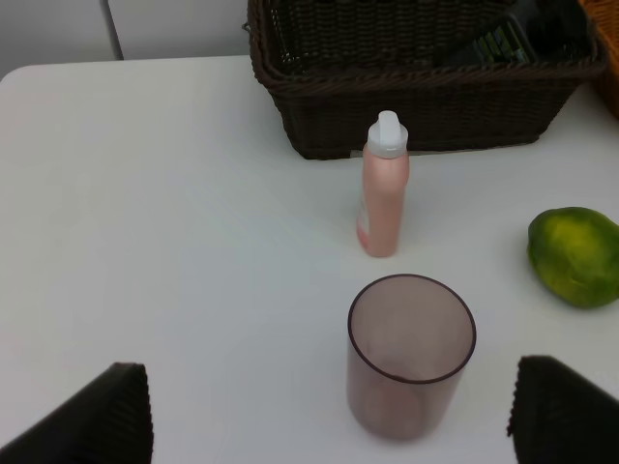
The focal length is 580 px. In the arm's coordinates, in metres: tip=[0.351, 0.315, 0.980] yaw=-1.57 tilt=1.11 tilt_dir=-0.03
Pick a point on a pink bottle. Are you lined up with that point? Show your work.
Pink bottle: at (385, 155)
Where the gripper would land, going straight down: below the image
Gap right in the image ≈ 0.058 m
Gap up in the image ≈ 0.249 m
Image right, in the arm's axes = (cos(yaw), sin(yaw)) = (cos(-1.57), sin(-1.57)) = (0.001, -1.000)
Image up, in the arm's axes = (-sin(yaw), cos(yaw)) = (1.000, 0.001)
Move = gap right × image right + gap up × image up = 0.058 × (0.001, -1.000) + 0.249 × (1.000, 0.001) = (0.249, -0.058) m
Goal = tip + move = (0.351, 0.315) + (0.249, -0.058) = (0.600, 0.257) m
Length of the move = √(0.249² + (-0.058)²) = 0.256 m
Lined up (within 0.02 m)? 0.256 ≥ 0.02, so no
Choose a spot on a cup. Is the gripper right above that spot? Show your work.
Cup: at (411, 328)
Where the gripper would land, going straight down: below the image
Gap right in the image ≈ 0.073 m
Gap up in the image ≈ 0.138 m
Image right, in the arm's axes = (cos(yaw), sin(yaw)) = (cos(-1.57), sin(-1.57)) = (0.001, -1.000)
Image up, in the arm's axes = (-sin(yaw), cos(yaw)) = (1.000, 0.001)
Move = gap right × image right + gap up × image up = 0.073 × (0.001, -1.000) + 0.138 × (1.000, 0.001) = (0.138, -0.073) m
Goal = tip + move = (0.351, 0.315) + (0.138, -0.073) = (0.489, 0.242) m
Length of the move = √(0.138² + (-0.073)²) = 0.156 m
Lined up (within 0.02 m)? 0.156 ≥ 0.02, so no
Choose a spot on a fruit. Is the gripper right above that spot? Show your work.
Fruit: at (573, 250)
Where the gripper would land, going straight down: below the image
Gap right in the image ≈ 0.192 m
Gap up in the image ≈ 0.201 m
Image right, in the arm's axes = (cos(yaw), sin(yaw)) = (cos(-1.57), sin(-1.57)) = (0.001, -1.000)
Image up, in the arm's axes = (-sin(yaw), cos(yaw)) = (1.000, 0.001)
Move = gap right × image right + gap up × image up = 0.192 × (0.001, -1.000) + 0.201 × (1.000, 0.001) = (0.201, -0.192) m
Goal = tip + move = (0.351, 0.315) + (0.201, -0.192) = (0.552, 0.123) m
Length of the move = √(0.201² + (-0.192)²) = 0.278 m
Lined up (within 0.02 m)? 0.278 ≥ 0.02, so no
